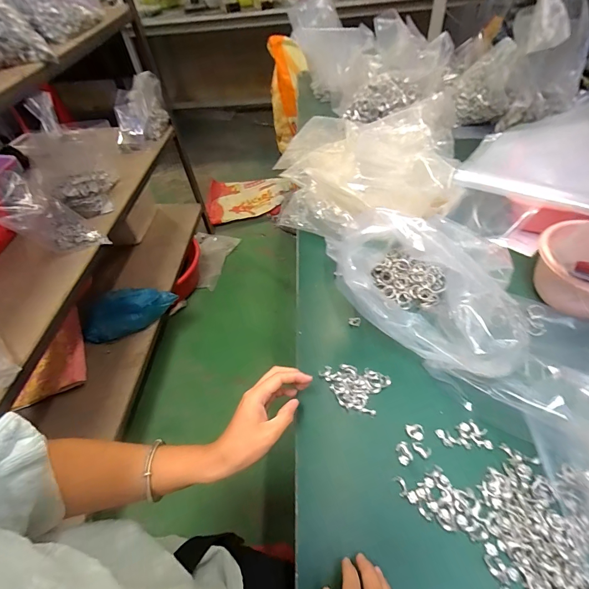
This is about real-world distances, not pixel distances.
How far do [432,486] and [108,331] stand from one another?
3.610 ft

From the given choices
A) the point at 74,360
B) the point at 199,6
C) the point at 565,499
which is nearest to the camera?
the point at 565,499

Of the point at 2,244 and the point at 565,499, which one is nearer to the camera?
the point at 565,499

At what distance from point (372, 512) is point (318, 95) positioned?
42.82 inches

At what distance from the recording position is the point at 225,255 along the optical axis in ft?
5.532

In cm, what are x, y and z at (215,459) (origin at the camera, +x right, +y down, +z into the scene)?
(-8.3, 17.4, 35.2)

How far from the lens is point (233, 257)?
167.5 cm

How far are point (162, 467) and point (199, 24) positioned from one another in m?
2.261

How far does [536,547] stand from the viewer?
1.041ft

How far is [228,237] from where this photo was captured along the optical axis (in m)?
1.755

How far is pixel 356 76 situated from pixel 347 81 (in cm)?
3.3

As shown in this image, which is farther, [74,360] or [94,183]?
[74,360]

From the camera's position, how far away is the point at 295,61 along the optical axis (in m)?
1.243

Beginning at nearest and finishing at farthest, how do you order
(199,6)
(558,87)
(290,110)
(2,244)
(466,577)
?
1. (466,577)
2. (558,87)
3. (2,244)
4. (290,110)
5. (199,6)

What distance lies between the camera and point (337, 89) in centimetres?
102.3

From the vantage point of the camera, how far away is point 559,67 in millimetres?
725

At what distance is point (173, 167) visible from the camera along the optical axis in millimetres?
2211

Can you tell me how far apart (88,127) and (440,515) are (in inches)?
61.36

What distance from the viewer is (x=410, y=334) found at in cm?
43.1

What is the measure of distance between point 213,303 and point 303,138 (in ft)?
2.794

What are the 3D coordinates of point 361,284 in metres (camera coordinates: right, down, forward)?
(0.081, -0.012, 0.402)

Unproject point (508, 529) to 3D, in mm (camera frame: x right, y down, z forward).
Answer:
(212, 233, 331)

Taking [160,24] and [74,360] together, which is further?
[160,24]
